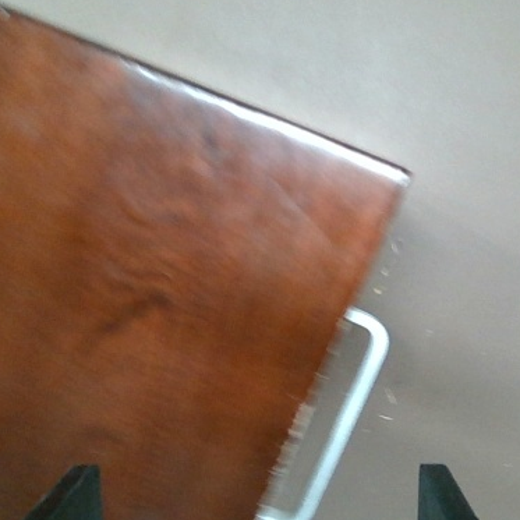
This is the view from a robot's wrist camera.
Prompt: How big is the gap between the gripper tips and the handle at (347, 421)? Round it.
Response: 37 centimetres

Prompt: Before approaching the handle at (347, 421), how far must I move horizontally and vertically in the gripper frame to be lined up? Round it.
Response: right 6 centimetres, down 11 centimetres

